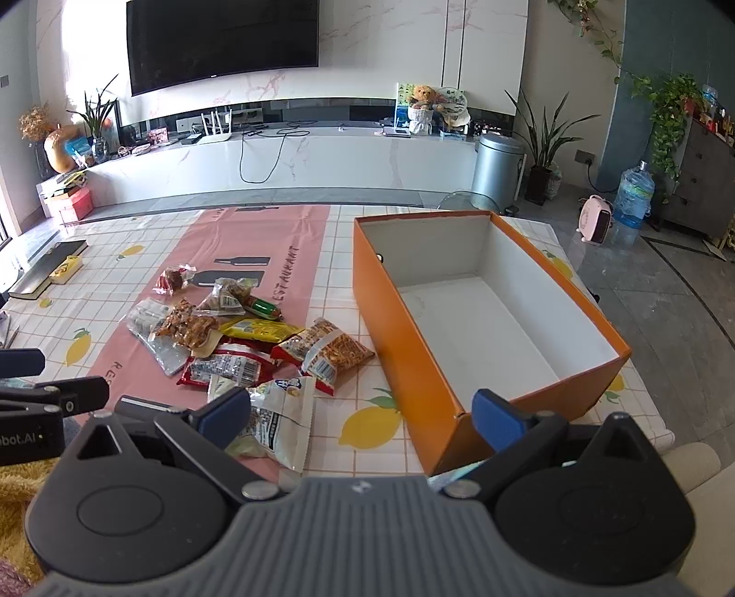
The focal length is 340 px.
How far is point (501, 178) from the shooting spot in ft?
5.284

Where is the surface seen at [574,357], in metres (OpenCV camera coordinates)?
(0.253, 0.057, 0.354)

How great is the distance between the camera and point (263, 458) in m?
0.307

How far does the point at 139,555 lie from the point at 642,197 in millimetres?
2678

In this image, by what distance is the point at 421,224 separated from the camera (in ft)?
1.529

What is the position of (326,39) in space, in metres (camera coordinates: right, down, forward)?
(-0.205, -1.517, 1.489)

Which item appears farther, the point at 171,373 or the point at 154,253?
the point at 154,253

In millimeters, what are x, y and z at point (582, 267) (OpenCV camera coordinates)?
(1044, -198, 1390)

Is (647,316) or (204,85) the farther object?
(204,85)

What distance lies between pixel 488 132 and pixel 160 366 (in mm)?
2014

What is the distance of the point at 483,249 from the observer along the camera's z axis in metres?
0.511

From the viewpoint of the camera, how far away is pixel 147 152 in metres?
1.669

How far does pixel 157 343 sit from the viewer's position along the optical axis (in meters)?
0.397

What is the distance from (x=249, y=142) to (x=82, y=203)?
129.6cm

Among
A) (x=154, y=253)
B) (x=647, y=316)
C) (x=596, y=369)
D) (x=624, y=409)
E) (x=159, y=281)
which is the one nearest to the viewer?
(x=596, y=369)

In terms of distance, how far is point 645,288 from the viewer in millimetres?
1303

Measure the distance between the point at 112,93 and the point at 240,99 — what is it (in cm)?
99.4

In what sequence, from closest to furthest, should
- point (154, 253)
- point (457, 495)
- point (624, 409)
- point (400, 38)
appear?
point (457, 495), point (624, 409), point (154, 253), point (400, 38)

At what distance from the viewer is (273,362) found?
15.28 inches

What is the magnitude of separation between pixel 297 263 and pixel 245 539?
1.783ft

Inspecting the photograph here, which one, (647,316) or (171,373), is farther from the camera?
(647,316)

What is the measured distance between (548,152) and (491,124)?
15.53 inches

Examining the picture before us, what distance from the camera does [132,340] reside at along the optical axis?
1.357 feet
